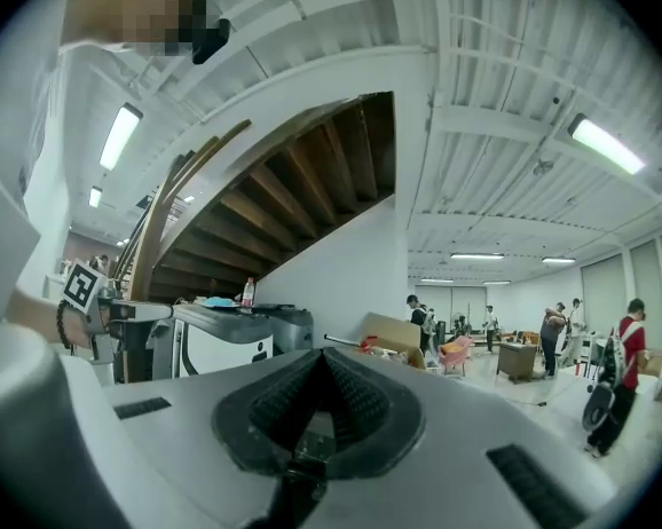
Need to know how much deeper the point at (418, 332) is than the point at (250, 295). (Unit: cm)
Around 50 cm.
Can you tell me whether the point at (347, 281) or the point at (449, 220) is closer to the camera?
The point at (347, 281).
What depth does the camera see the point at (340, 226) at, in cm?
Around 198 cm.
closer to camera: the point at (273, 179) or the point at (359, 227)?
The point at (273, 179).
